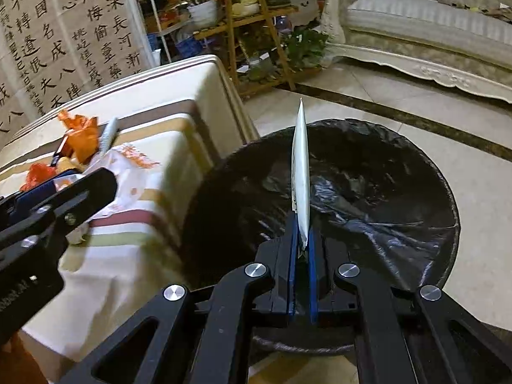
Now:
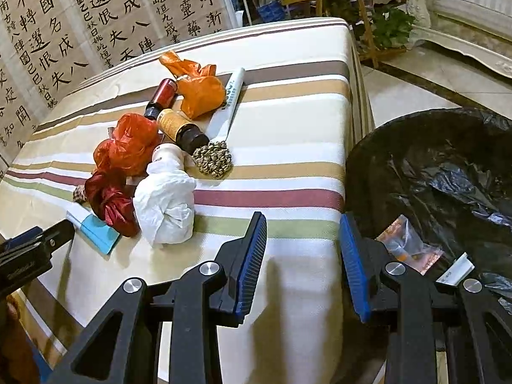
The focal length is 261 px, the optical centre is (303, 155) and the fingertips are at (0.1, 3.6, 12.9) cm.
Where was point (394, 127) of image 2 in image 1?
[251, 149]
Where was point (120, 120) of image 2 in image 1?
[30, 169]
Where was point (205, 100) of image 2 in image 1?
[84, 148]
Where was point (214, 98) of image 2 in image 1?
[90, 146]
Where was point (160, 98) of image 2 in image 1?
[63, 148]
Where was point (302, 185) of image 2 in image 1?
[130, 207]
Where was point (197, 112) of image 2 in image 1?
[82, 158]
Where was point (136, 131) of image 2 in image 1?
[39, 177]
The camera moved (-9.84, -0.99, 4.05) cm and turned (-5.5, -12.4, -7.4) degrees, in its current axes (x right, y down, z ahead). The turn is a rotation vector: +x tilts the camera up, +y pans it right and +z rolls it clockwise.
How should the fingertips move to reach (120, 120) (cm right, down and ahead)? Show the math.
Match in image 1: (30, 169)
Lens distortion: too large to triangulate
Estimated depth ≈ 17.3 cm
Right of the camera ≈ -14.9 cm
Down from the camera ≈ -2.8 cm
From the fingertips = (right, down, depth) − fingertips = (-14.9, -2.8, 17.3) − (0.1, 3.6, 12.9) = (-15.0, -6.4, 4.4) cm
Is that point where the fingertips would close? no
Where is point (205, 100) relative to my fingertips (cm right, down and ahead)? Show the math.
Match in image 1: (84, 148)
Lens distortion: too large to triangulate
Estimated depth ≈ 20.8 cm
Right of the camera ≈ -8.4 cm
Down from the camera ≈ -4.7 cm
From the fingertips = (right, down, depth) − fingertips = (-8.4, -4.7, 20.8) − (0.1, 3.6, 12.9) = (-8.5, -8.3, 7.9) cm
Is that point where the fingertips would close? no
